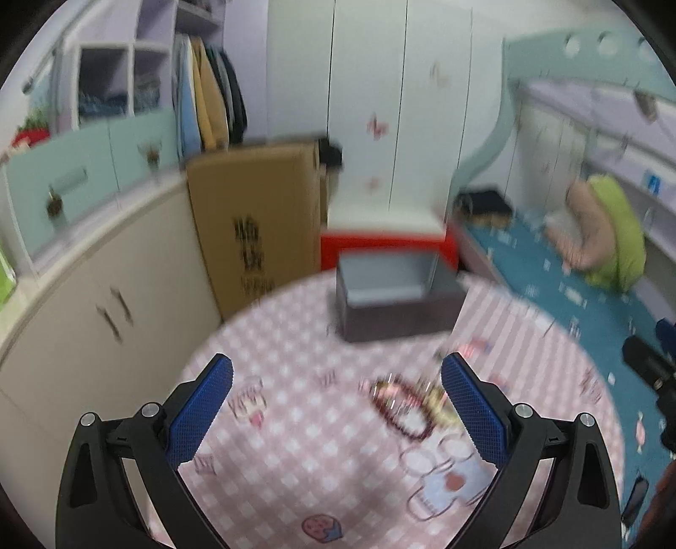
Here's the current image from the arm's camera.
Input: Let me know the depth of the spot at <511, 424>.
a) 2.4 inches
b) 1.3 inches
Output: a
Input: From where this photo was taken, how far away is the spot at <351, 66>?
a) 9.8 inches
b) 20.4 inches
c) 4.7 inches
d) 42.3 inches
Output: d
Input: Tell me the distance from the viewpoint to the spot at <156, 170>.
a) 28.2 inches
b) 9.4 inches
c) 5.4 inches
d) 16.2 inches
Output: a
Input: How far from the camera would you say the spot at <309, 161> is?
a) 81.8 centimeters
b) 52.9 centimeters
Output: a
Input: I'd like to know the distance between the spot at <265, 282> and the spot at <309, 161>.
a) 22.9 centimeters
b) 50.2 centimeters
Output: b
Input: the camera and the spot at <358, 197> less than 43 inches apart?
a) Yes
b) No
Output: b
